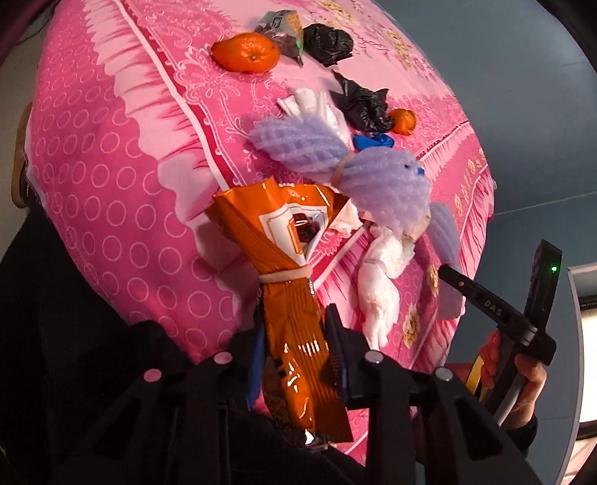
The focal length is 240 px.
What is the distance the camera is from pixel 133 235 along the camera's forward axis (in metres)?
0.111

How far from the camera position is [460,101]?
3.612 feet

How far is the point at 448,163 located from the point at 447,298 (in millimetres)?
361

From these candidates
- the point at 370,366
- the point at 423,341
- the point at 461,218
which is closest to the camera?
the point at 370,366

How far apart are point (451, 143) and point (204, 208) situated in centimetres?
64.7

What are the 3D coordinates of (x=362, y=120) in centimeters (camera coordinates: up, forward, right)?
(13.7, 23.2, 7.1)

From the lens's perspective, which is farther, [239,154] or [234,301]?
[239,154]

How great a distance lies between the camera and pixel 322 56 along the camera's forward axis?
24.2 centimetres

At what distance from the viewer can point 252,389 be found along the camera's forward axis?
6.7cm

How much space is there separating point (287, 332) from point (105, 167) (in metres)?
0.143

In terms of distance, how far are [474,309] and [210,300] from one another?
104.1cm

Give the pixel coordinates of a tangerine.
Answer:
(247,52)

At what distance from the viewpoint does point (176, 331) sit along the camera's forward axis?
0.384 feet

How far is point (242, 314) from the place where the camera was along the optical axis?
0.456 ft

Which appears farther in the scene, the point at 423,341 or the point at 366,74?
the point at 366,74

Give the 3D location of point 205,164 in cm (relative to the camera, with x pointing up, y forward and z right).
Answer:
(5.2, 14.0, -6.0)

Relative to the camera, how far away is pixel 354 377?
0.070 meters

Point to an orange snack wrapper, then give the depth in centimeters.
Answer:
[289, 271], 10.8 centimeters

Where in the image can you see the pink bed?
[104,167]

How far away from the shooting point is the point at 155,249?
11.5cm
